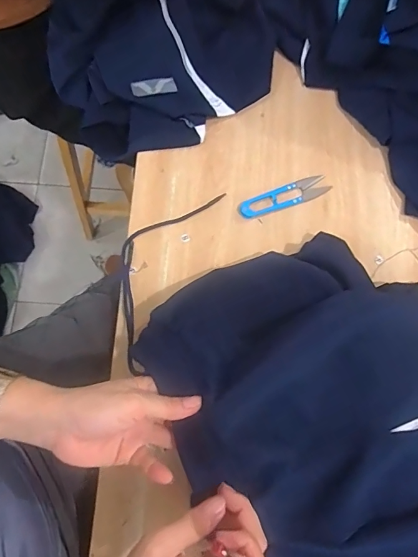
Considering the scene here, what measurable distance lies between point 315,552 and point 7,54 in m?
0.713

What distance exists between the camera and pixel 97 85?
53.7 centimetres

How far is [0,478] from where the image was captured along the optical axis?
36.1 cm

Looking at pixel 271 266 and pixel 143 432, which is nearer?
pixel 143 432

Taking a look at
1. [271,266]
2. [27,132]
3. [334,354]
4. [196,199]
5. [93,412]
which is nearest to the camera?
[93,412]

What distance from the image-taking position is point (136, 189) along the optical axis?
0.519 m

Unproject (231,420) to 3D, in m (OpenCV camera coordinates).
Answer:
(0.018, 0.115, 0.330)

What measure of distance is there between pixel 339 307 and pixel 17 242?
1.105 metres

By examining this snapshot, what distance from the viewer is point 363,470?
374 mm

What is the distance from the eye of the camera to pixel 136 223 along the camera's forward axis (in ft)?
1.640

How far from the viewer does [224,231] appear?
505 millimetres

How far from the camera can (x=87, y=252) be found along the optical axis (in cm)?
131.3

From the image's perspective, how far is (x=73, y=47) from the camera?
53.2 cm

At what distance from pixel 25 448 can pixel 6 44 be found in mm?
536

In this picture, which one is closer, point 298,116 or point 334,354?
point 334,354

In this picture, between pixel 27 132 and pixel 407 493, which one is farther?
pixel 27 132

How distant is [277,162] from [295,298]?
0.210 metres

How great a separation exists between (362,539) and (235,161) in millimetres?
431

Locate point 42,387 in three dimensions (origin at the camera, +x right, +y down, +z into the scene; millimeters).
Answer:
(-132, 86, 322)

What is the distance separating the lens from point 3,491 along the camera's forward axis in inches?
14.03

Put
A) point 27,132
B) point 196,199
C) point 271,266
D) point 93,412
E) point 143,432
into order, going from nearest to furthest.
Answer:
point 93,412
point 143,432
point 271,266
point 196,199
point 27,132

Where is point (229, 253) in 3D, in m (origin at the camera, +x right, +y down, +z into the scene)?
(0.026, -0.031, 0.499)

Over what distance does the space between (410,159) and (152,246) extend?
0.339m
